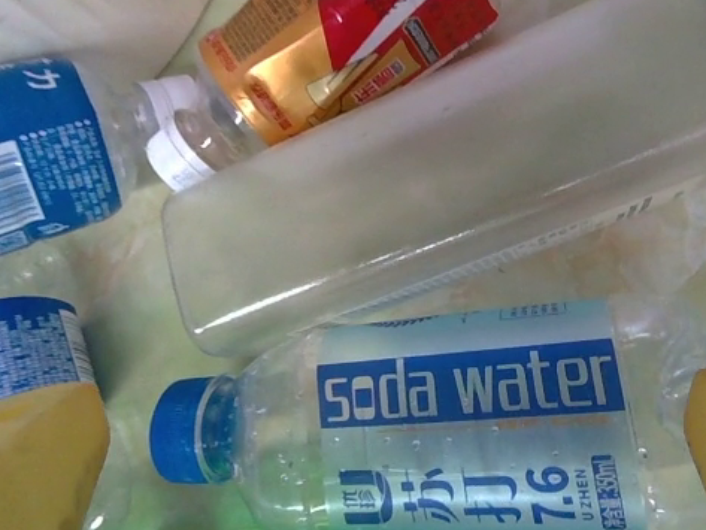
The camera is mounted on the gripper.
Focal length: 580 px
Query: To push the blue cap at pixel (191, 423) off the farther of the photo's left and right edges, which side of it do I poke, right or left?
A) left
B) right
Result: A) left
Query: In a y-up frame laid over the photo, is the y component of the offset vector from the frosted bottle at pixel (633, 99) toward the blue cap at pixel (191, 423) positive or negative?
A) positive
B) negative
Result: B) negative
Query: If this photo were flipped top-to-bottom, on which side of centre would the frosted bottle at pixel (633, 99) be: left or right?
A) right
B) left
Result: A) right
Query: Would the claim 'the frosted bottle at pixel (633, 99) sits to the left of the blue cap at pixel (191, 423) from the camera's view' be a mistake?
A) no
B) yes
Result: B) yes
Query: After a quarter turn to the right, which edge would the blue-labelled bottle at pixel (23, 154) be closer to, the bottom or top?
A) bottom
B) top
Result: B) top
Query: If the blue-labelled bottle at pixel (23, 154) gets towed away from the middle of the image, which side goes first, right or left?
A) left
B) right
Result: A) left
